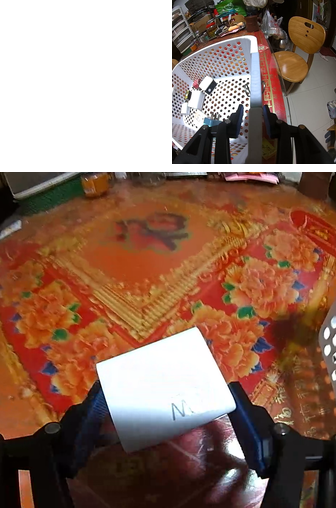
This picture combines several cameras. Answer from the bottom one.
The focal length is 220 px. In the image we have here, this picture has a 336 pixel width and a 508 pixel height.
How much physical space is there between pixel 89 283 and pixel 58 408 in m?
0.15

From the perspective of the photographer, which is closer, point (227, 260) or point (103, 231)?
point (227, 260)

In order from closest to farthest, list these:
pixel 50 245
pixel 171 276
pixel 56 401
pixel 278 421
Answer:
pixel 278 421 < pixel 56 401 < pixel 171 276 < pixel 50 245

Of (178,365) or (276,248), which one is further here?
(276,248)

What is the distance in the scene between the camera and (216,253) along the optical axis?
0.26m

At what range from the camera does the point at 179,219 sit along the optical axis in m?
0.31

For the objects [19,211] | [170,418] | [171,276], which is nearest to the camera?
[170,418]

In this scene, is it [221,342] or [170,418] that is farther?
[221,342]

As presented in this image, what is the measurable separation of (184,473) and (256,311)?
15.8 cm

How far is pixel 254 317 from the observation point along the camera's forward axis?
7.84 inches

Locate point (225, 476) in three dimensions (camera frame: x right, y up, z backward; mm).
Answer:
(40, -96, -130)

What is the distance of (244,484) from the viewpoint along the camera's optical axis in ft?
0.41

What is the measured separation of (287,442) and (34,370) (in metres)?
0.21

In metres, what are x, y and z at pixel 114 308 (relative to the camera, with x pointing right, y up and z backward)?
(-0.055, 0.032, -0.219)

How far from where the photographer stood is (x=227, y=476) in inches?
5.09

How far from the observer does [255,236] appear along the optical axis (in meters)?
0.28

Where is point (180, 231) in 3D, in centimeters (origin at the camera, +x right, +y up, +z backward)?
(1.9, 15.6, -29.0)

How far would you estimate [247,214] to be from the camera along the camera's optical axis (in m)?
0.32

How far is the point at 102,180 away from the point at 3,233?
28.4cm

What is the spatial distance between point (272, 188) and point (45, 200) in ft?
1.86

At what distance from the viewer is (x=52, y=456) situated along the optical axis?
5.9 centimetres

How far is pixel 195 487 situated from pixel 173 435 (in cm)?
7.0

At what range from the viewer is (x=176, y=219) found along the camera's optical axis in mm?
313
